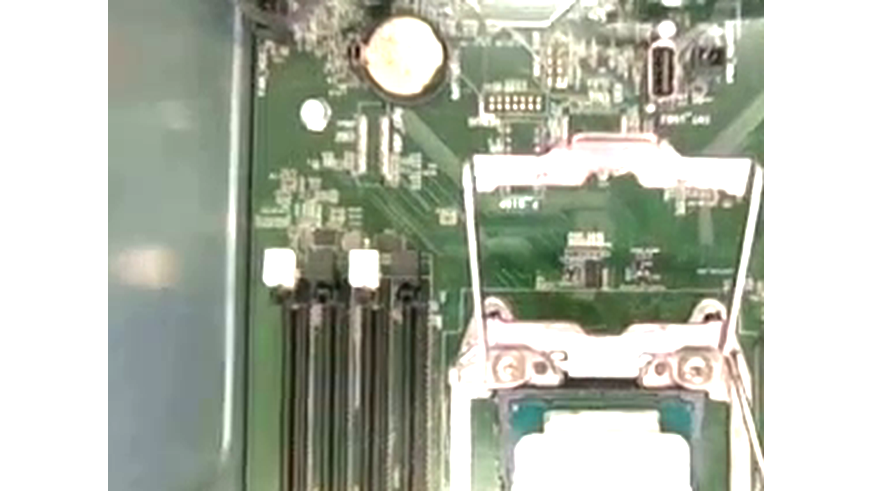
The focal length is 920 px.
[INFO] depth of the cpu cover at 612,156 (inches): 9.1
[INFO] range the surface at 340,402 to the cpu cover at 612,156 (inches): 3.6
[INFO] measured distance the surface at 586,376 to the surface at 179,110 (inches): 4.5
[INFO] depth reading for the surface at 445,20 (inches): 9.4
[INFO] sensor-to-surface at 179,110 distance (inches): 8.2
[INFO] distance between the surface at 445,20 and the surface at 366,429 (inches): 4.2
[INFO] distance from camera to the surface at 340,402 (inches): 9.4
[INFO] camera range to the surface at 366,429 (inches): 9.3
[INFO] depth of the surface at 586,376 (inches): 8.9
